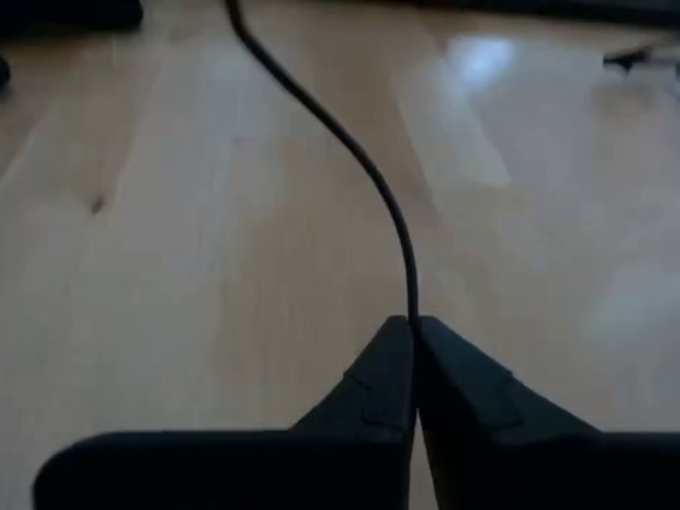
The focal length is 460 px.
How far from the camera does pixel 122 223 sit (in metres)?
0.17

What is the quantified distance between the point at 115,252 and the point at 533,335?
14.7 centimetres

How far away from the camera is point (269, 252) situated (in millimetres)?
169

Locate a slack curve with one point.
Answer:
[337,135]

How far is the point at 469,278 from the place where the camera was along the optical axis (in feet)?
0.55

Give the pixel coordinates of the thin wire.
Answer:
(412, 293)

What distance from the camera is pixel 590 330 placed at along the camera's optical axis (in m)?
0.15

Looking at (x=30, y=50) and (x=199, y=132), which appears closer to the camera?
(x=199, y=132)

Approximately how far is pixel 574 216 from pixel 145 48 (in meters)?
0.25

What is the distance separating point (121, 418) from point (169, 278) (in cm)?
4.8

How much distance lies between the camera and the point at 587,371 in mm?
144

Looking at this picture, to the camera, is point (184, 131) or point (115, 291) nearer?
point (115, 291)

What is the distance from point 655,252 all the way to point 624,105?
0.469 ft

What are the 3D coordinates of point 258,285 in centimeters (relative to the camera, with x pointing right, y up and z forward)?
(-2.7, -1.0, 15.8)

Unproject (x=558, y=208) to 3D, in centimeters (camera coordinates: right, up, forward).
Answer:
(9.9, 2.1, 20.1)

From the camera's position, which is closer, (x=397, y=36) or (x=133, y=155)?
(x=133, y=155)

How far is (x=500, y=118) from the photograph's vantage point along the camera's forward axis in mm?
254

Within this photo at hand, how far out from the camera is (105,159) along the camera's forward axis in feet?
0.65

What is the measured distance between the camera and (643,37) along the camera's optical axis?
0.38 m
